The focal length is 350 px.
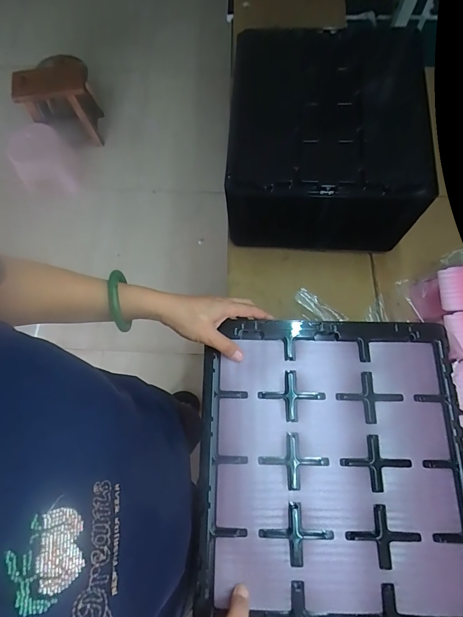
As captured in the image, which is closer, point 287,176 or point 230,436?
point 230,436

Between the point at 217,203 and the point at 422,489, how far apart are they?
133.5cm

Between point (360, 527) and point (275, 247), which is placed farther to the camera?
point (275, 247)

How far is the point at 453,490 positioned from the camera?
42.4 centimetres

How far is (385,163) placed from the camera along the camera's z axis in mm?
552

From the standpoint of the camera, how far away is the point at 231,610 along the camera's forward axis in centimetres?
37.3

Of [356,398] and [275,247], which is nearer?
[356,398]

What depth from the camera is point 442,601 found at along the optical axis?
1.286ft

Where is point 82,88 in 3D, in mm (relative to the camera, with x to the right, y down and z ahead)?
(-606, -892, 1411)

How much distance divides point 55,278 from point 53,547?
0.276 metres

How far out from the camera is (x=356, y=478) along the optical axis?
433 mm

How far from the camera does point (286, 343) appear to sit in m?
0.480

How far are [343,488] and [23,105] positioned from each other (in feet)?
5.922

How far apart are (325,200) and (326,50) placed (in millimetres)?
288

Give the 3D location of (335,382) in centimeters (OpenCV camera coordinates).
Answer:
(14.0, 10.0, 46.9)

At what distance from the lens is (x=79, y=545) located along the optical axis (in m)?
0.217

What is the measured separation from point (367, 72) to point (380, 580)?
74.5cm

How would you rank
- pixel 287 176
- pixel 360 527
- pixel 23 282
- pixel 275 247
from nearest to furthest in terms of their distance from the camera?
1. pixel 23 282
2. pixel 360 527
3. pixel 287 176
4. pixel 275 247

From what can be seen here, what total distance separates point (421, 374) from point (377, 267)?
314mm

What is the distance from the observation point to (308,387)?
0.469 m

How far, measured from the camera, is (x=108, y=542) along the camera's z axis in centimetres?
23.1

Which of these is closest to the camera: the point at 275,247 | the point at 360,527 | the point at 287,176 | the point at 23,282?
the point at 23,282

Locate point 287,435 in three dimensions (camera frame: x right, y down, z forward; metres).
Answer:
(0.072, 0.165, 0.451)
